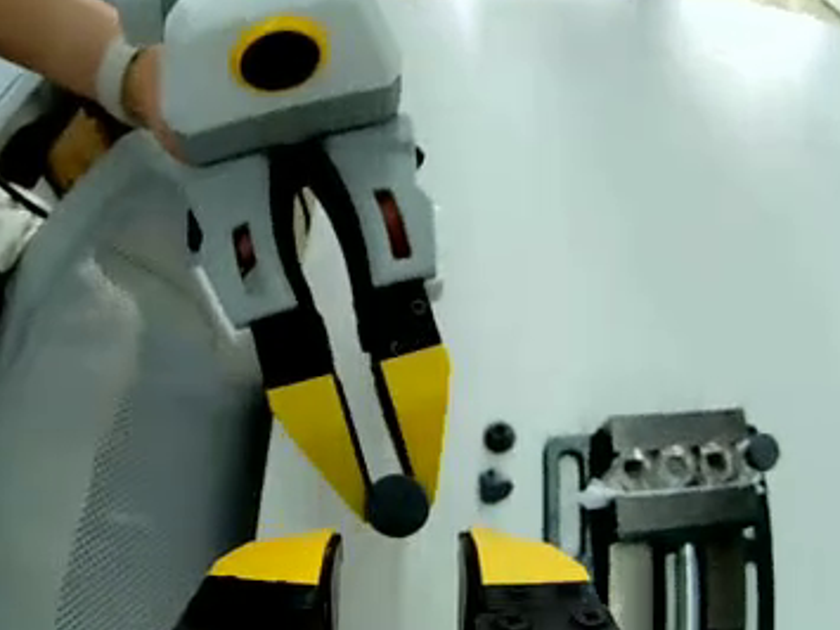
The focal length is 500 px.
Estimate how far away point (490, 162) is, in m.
0.405
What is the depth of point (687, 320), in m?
0.295
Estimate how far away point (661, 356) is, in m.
0.285
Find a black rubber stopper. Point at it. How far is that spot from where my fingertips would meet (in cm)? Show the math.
Where the fingertips would meet: at (402, 527), depth ≈ 12.5 cm
Black rubber stopper: at (398, 500), depth ≈ 13.3 cm
Forward = object depth - fingertip depth = 13.3 - 12.5 = 0.8 cm
Right of the fingertips ≈ -0.1 cm
Down from the fingertips ≈ -0.5 cm
Distance = √(forward² + right² + down²) = √(0.8² + (-0.1)² + (-0.5)²) = 0.9 cm
